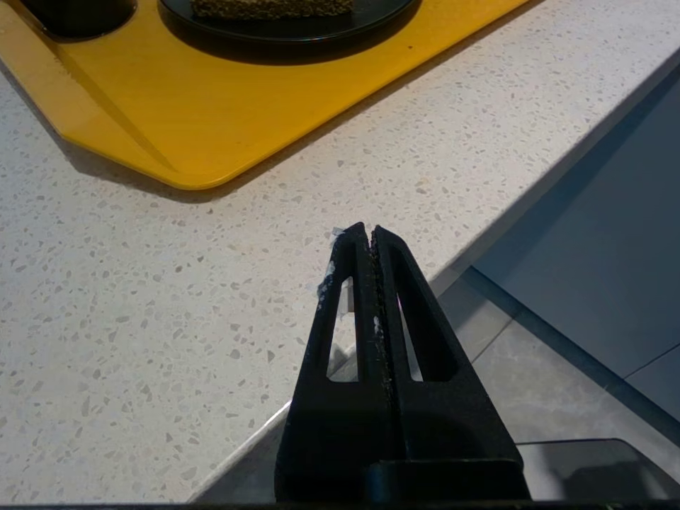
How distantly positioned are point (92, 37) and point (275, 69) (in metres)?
0.14

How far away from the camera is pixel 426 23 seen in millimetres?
327

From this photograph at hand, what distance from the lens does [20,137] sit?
0.863 feet

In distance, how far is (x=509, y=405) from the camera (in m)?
1.01

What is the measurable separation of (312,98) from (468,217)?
0.12 m

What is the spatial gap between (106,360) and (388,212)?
0.15 m

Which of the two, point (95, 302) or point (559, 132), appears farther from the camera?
point (559, 132)

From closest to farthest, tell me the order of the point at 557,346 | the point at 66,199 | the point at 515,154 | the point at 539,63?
1. the point at 66,199
2. the point at 515,154
3. the point at 539,63
4. the point at 557,346

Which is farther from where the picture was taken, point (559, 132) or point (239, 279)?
point (559, 132)

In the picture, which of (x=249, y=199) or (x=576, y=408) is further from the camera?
(x=576, y=408)

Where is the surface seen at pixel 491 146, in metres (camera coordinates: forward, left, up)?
(0.260, -0.085, 0.061)

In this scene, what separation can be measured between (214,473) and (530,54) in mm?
312

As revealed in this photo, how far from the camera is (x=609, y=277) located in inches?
31.98

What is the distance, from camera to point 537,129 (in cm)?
26.8

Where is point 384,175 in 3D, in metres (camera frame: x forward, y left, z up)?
(0.247, -0.024, 0.043)

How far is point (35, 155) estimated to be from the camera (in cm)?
25.5

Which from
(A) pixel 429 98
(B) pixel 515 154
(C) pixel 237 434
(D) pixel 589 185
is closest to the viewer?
(C) pixel 237 434

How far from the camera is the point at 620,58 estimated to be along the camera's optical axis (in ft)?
1.01

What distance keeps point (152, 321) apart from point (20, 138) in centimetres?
15.8

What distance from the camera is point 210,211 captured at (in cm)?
23.3

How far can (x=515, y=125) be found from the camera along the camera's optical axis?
27.0cm

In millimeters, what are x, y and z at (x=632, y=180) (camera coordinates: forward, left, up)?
(668, -422, 108)

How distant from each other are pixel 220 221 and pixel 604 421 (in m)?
1.06
